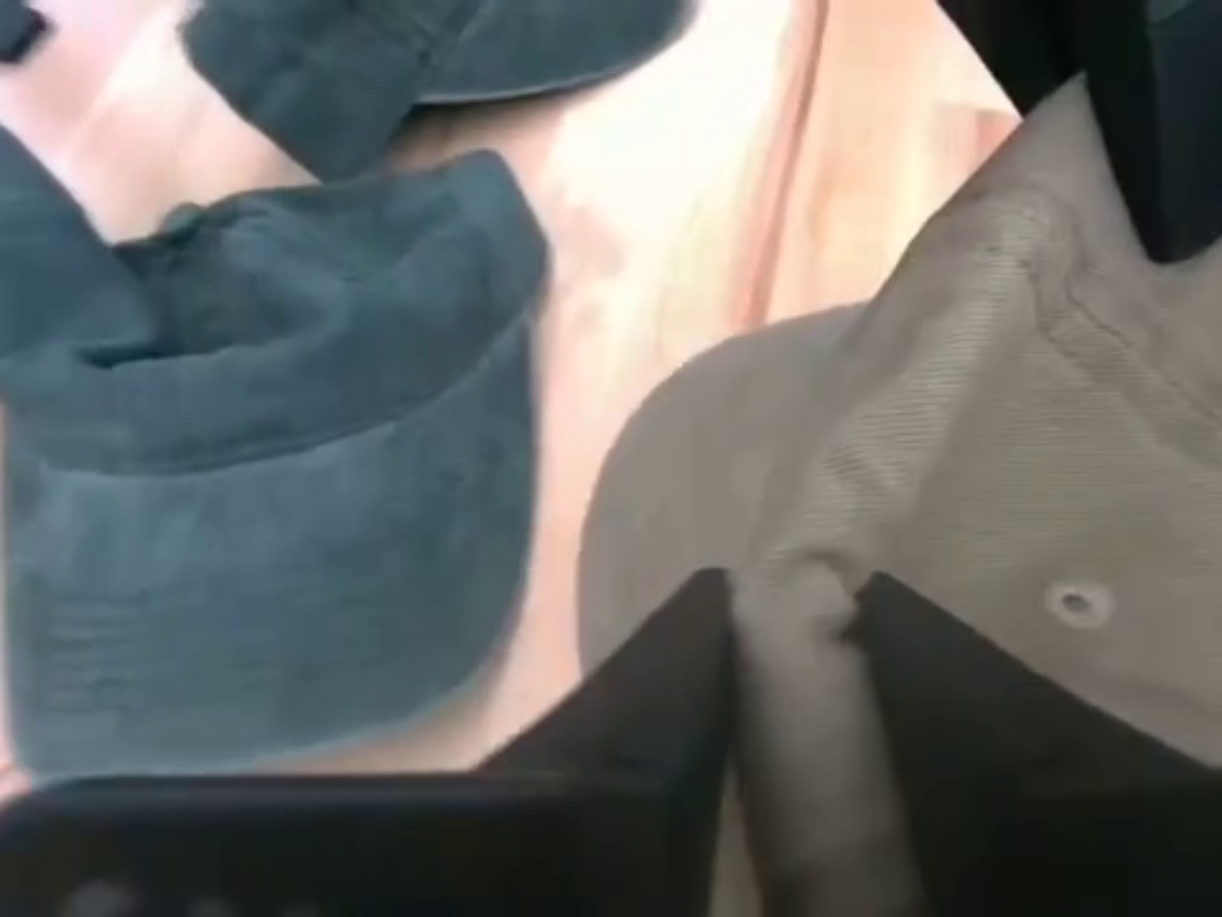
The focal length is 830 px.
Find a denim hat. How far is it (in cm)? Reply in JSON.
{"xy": [250, 370], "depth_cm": 20.5}
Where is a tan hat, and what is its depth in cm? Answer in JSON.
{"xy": [1185, 462], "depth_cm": 13.6}
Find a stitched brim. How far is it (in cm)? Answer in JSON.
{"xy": [334, 548], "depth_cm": 20.6}
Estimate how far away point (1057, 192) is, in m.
0.112
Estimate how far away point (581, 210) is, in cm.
29.6
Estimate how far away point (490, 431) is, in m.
0.229
